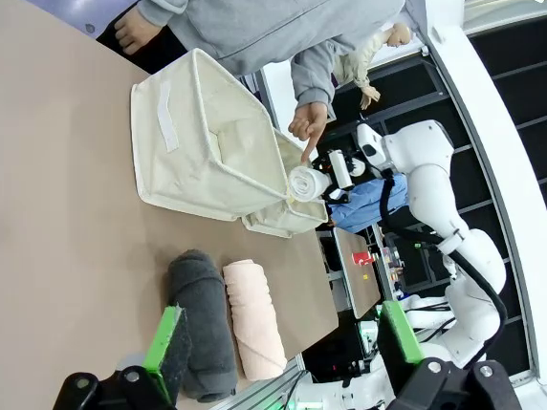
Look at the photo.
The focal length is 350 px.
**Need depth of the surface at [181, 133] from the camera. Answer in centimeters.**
46.8 cm

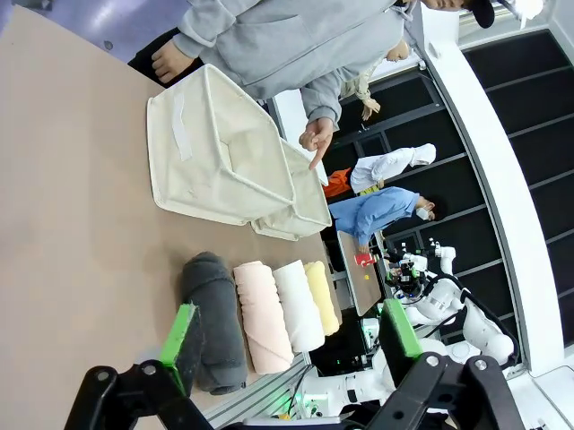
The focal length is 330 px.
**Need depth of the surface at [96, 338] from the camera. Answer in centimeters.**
30.8 cm

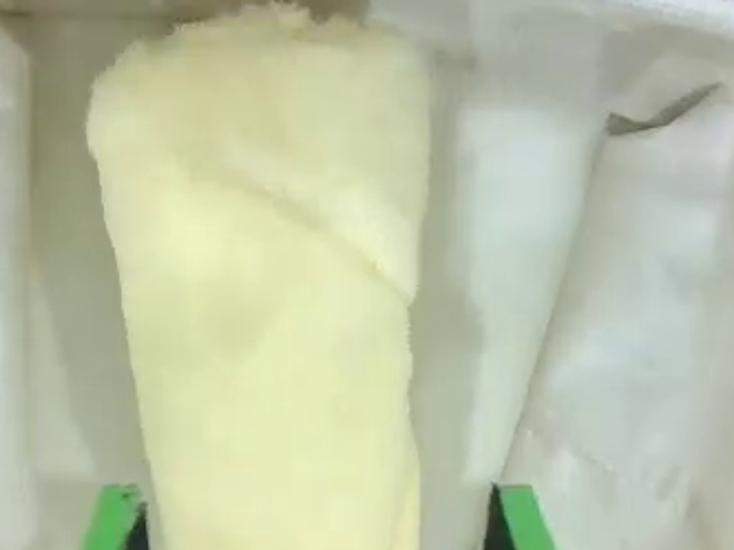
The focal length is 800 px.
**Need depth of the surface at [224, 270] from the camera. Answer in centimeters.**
16.9 cm

